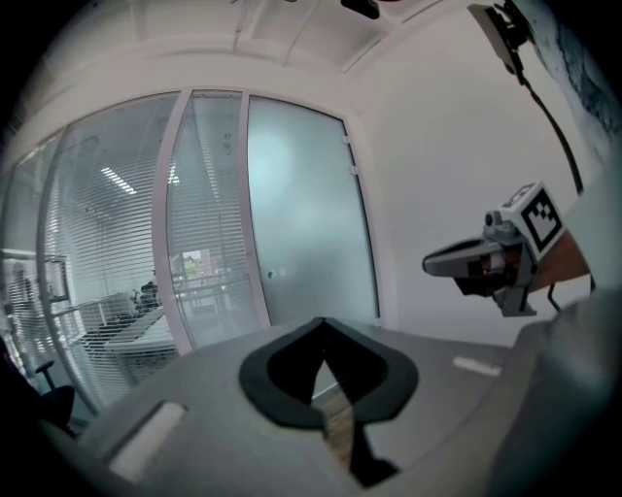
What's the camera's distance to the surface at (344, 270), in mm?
958 mm

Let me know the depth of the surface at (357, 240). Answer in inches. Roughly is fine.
41 in

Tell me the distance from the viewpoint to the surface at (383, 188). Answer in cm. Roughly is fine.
118 cm

